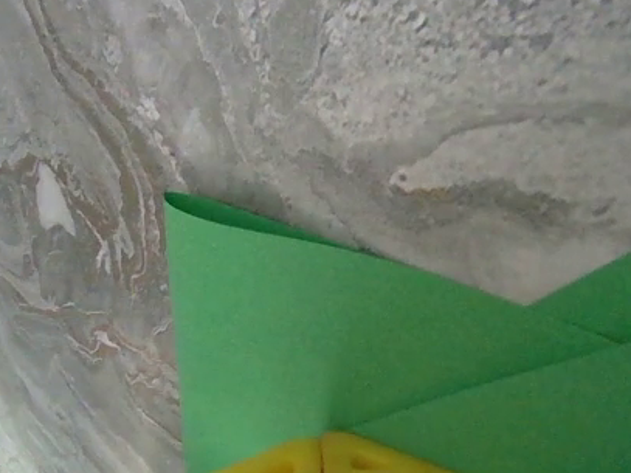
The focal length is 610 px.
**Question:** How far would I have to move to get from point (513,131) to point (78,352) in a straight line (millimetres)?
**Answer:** Roughly 138 millimetres in a straight line.

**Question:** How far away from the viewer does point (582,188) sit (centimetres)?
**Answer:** I'd estimate 5.9 centimetres.

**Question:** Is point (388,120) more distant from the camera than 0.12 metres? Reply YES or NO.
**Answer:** NO

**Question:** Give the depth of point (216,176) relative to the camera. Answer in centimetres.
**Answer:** It's about 10.1 centimetres away.

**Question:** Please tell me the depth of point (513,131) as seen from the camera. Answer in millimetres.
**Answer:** Approximately 62 millimetres.

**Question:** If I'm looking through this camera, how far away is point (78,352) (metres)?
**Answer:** Roughly 0.163 metres.

